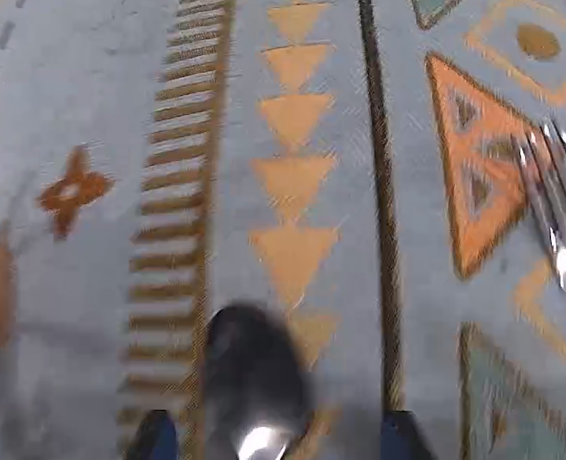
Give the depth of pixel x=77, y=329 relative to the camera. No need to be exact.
17 cm
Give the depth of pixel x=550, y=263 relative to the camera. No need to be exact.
13 cm
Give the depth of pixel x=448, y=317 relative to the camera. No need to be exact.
13 cm
